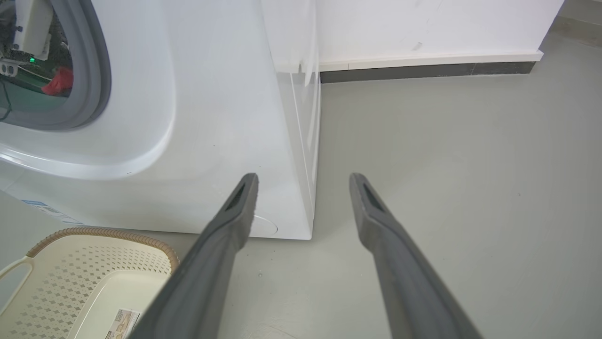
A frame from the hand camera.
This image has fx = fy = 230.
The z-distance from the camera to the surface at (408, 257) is 6.9 cm.
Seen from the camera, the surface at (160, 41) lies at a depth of 17.8 cm.
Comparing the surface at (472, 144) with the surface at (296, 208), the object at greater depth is the surface at (472, 144).
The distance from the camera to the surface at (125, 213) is 43.4 cm.
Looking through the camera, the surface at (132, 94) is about 23.1 cm away.
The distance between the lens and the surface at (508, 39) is 64.5 cm.
